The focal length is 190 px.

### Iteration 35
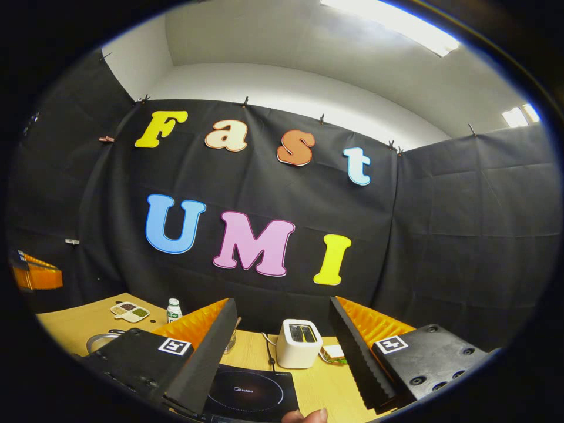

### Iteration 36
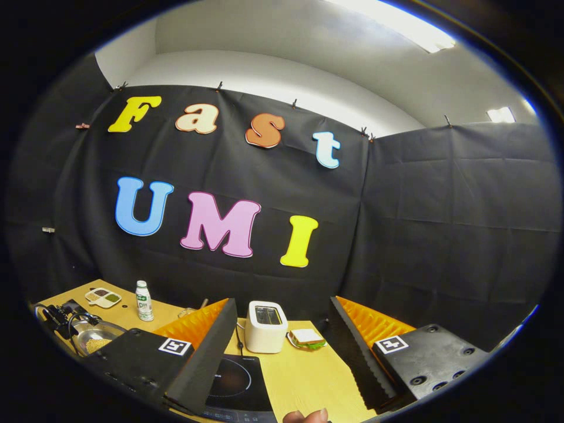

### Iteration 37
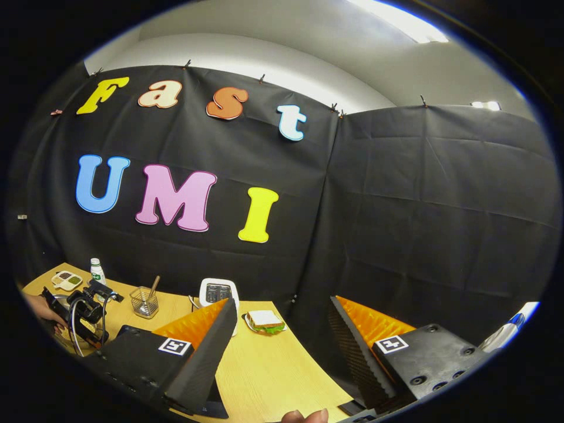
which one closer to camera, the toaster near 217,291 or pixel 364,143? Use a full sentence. For the toaster near 217,291 versus pixel 364,143, closer to the camera is the toaster near 217,291.
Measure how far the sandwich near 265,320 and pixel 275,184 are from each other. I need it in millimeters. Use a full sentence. The estimated distance from pixel 275,184 to the sandwich near 265,320 is 770 millimetres.
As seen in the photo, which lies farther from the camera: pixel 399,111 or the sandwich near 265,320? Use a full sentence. When pixel 399,111 and the sandwich near 265,320 are compared by camera distance, the farther is pixel 399,111.
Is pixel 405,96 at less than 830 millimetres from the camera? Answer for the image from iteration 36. no
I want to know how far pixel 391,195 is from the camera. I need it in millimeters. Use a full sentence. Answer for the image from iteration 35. Pixel 391,195 sits 1147 millimetres from the camera.
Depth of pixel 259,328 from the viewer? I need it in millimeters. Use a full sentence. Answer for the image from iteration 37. The distance from the camera to pixel 259,328 is 522 millimetres.
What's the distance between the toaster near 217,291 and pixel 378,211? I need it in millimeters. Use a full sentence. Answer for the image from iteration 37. The estimated distance from pixel 378,211 to the toaster near 217,291 is 826 millimetres.
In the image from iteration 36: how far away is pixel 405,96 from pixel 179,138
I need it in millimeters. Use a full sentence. The direct distance between pixel 179,138 and pixel 405,96 works out to 3228 millimetres.
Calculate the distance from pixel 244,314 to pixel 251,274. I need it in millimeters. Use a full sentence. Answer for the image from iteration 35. The distance separating pixel 244,314 and pixel 251,274 is roughly 265 millimetres.
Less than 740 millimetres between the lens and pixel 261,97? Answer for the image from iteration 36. no
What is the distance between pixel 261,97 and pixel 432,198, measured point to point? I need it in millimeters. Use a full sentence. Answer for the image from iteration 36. The vector from pixel 261,97 to pixel 432,198 has a length of 1308 millimetres.
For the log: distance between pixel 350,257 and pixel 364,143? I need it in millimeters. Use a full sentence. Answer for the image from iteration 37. A straight line from pixel 350,257 to pixel 364,143 would be 783 millimetres long.
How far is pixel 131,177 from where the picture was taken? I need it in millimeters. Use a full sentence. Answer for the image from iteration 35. The distance from the camera to pixel 131,177 comes out to 818 millimetres.
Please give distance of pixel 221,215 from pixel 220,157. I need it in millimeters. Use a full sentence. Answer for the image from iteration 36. The Euclidean distance from pixel 221,215 to pixel 220,157 measures 364 millimetres.
